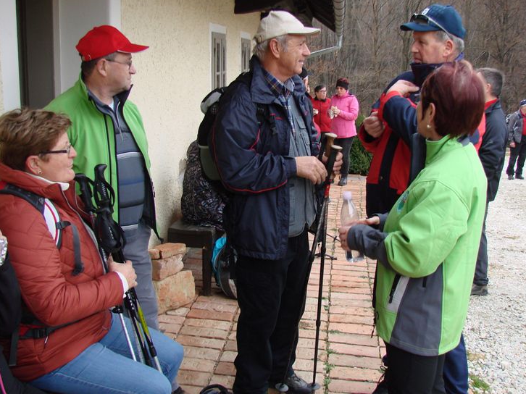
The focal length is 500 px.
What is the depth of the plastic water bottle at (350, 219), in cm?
227.5
